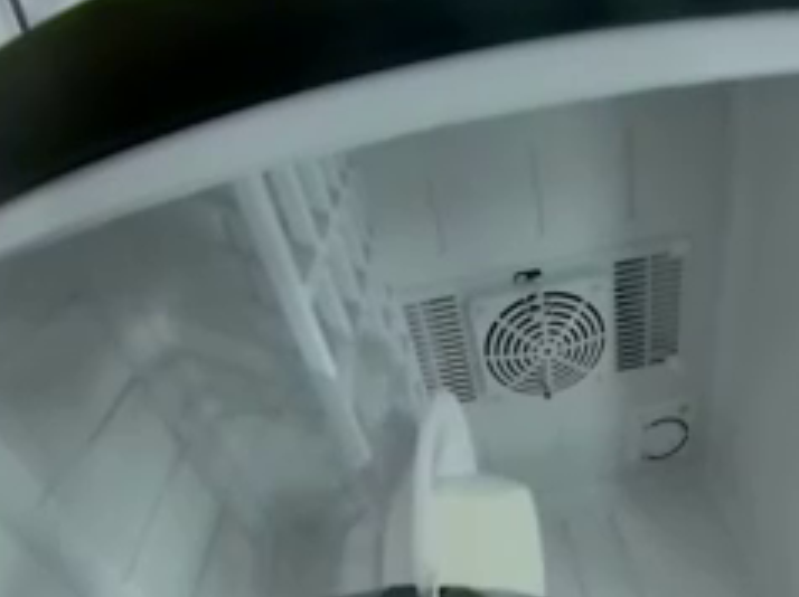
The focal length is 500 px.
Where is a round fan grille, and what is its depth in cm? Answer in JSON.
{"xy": [545, 343], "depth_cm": 32.0}
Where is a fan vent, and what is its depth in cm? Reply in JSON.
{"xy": [649, 286], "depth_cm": 31.2}
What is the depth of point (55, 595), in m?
0.184
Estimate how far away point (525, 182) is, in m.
0.274
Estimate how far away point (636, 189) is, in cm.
27.7
